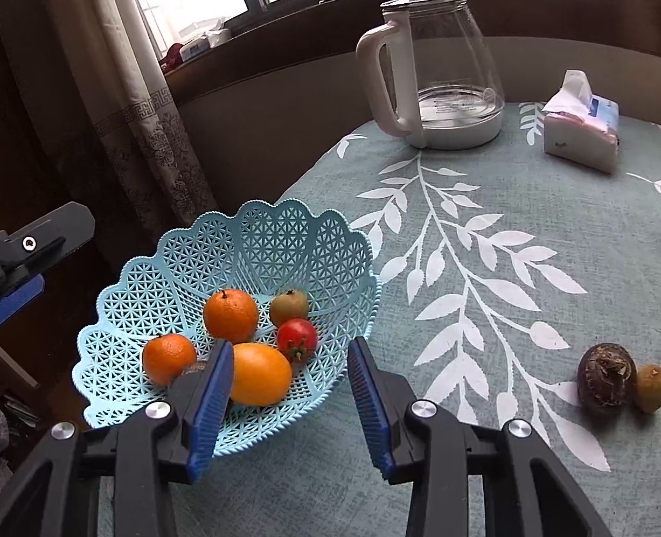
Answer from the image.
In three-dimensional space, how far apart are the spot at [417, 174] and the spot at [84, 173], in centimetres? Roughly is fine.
~129 centimetres.
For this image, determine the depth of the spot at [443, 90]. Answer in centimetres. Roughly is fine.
~33 centimetres.
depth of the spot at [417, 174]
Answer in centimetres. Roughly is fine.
~34 centimetres.
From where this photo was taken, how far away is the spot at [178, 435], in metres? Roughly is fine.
~0.07 metres.
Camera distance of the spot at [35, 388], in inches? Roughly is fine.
~44 inches.
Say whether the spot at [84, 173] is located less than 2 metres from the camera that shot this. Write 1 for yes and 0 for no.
1
